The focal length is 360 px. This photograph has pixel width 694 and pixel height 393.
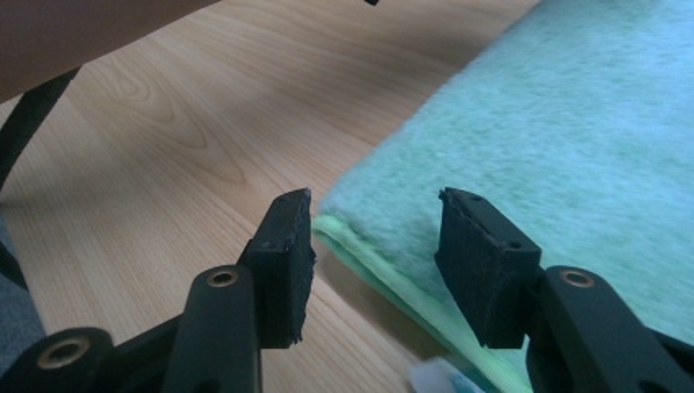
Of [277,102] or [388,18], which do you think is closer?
[277,102]

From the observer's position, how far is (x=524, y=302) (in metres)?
0.07

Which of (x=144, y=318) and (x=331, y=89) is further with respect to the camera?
(x=331, y=89)

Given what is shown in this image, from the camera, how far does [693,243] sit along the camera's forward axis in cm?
11.9

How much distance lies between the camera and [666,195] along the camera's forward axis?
0.13 metres

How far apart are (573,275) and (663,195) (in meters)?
0.10

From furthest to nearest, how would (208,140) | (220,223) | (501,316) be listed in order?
1. (208,140)
2. (220,223)
3. (501,316)

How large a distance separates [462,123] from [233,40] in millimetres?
192

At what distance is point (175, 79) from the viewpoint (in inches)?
9.59

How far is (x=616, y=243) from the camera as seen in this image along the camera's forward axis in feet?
0.40

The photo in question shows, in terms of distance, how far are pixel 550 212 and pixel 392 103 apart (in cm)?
9.7

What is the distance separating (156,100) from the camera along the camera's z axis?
0.758ft

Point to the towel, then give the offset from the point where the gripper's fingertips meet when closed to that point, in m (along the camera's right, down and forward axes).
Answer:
(575, 123), offset (0.090, -0.038, 0.040)

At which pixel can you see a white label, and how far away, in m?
(434, 377), 0.111 m

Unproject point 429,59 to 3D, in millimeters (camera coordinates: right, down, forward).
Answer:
(49, -80, 210)

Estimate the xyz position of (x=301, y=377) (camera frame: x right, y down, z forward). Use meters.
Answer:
(-0.015, 0.060, 0.118)

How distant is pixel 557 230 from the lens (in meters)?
0.12

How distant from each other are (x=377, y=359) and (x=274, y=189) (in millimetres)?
89

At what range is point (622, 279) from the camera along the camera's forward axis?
0.372ft
